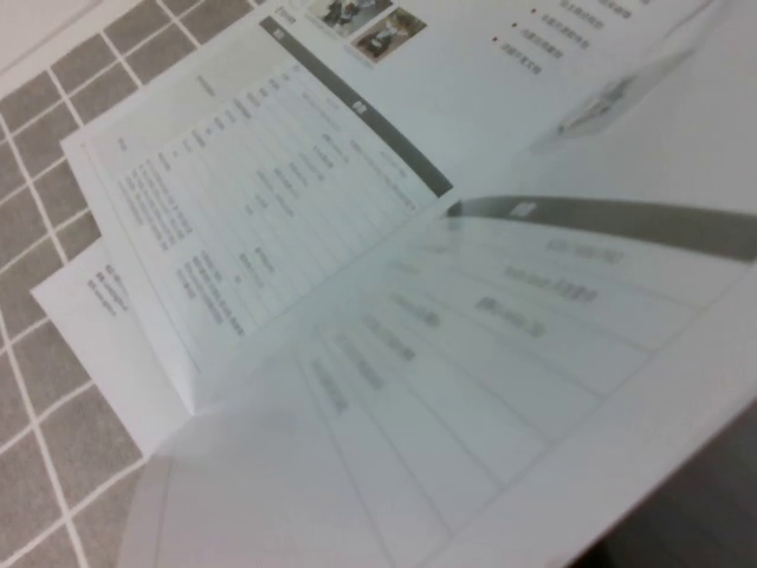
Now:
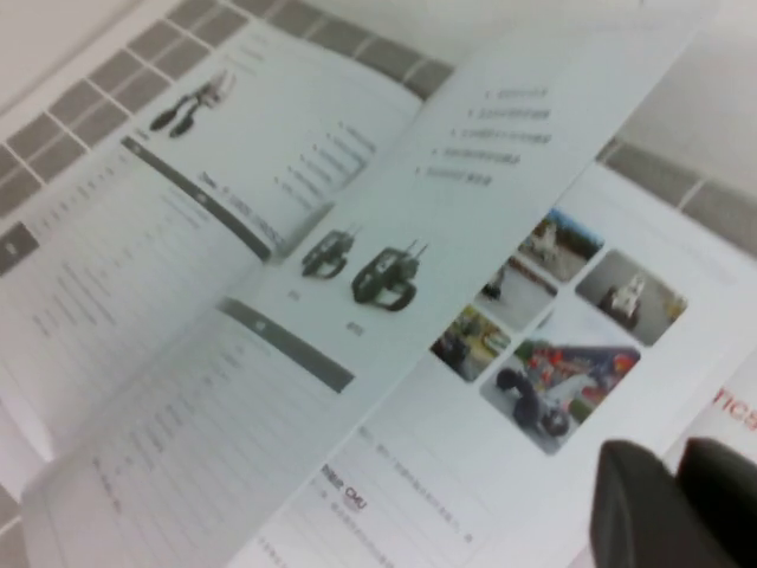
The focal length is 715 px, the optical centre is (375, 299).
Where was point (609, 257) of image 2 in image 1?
out of view
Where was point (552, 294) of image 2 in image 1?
out of view
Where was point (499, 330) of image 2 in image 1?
out of view
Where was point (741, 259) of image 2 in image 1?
out of view
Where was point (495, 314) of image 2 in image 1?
out of view
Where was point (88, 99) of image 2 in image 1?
out of view
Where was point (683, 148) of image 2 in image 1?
out of view
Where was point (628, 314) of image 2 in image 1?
out of view
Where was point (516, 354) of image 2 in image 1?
out of view
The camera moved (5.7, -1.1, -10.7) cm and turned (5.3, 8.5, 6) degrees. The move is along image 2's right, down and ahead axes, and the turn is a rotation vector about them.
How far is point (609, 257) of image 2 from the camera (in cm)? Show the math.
Match in image 1: out of view, so can't triangulate
Estimated depth ≈ 32.0 cm
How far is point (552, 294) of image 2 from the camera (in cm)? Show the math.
Match in image 1: out of view, so can't triangulate
Estimated depth ≈ 31.8 cm
